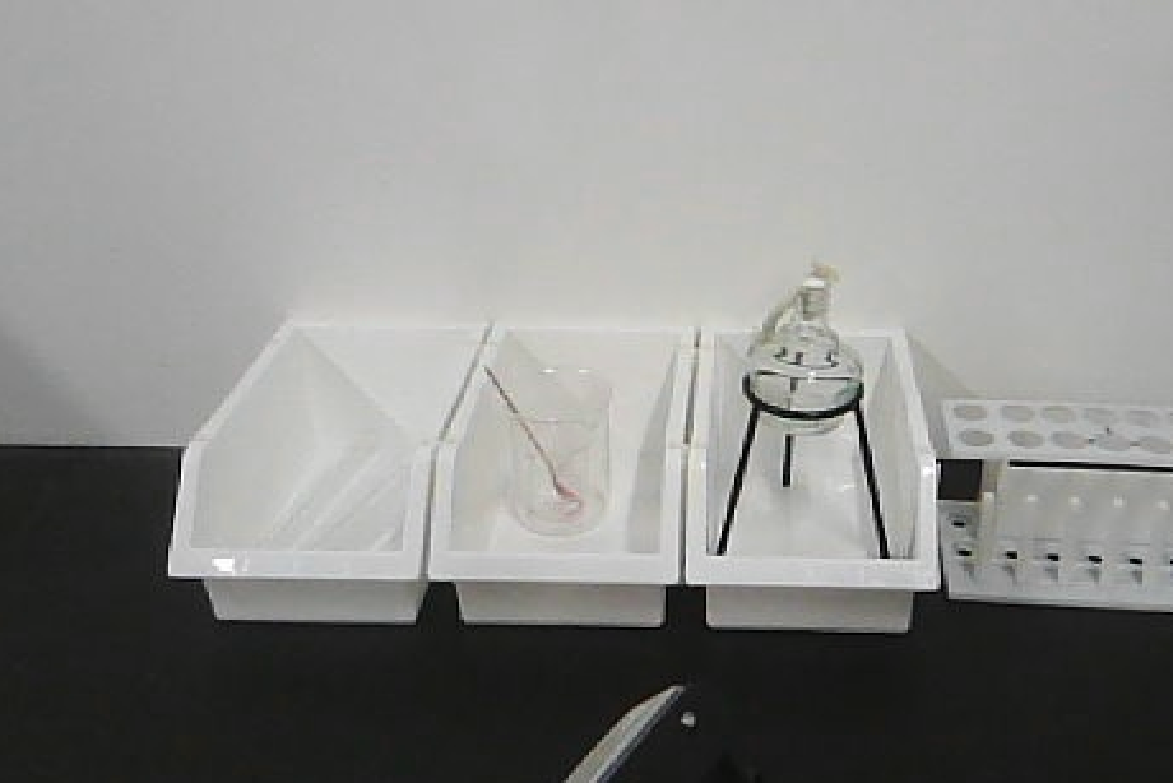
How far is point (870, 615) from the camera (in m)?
0.790
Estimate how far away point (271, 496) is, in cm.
89.3
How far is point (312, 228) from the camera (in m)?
0.925
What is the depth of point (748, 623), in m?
0.797
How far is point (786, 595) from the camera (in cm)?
78.2
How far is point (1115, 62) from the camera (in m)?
0.862
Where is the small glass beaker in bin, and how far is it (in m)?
(564, 417), 0.963 m
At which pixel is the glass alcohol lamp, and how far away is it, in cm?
(799, 383), 83.2 cm
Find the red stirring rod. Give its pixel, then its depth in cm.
(569, 493), 92.1 cm
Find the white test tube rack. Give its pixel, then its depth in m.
(1095, 503), 0.864 m
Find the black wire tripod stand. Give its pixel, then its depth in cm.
(855, 409), 95.9 cm
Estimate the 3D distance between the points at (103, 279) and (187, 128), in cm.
14.7
